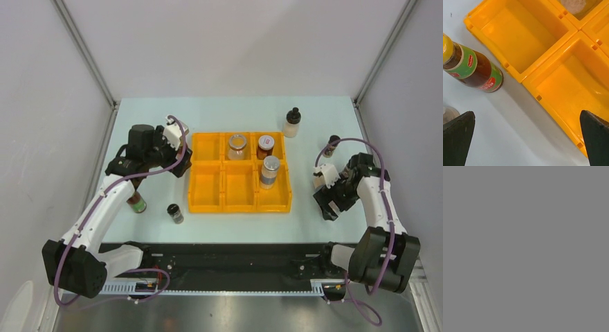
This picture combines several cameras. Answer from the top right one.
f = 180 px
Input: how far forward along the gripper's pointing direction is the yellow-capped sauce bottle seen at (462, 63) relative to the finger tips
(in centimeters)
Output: 7.6
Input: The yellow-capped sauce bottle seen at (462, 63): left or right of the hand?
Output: left
